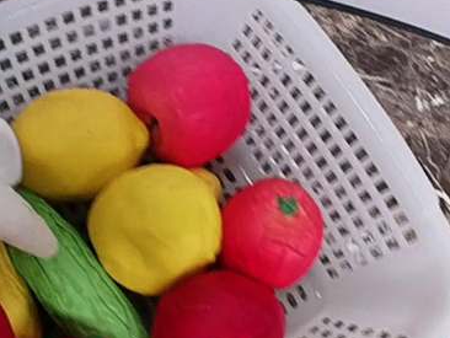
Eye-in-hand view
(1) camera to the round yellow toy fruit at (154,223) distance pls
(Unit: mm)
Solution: Approx. 202 millimeters.
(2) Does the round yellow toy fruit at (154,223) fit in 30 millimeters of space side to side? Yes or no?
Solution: No.
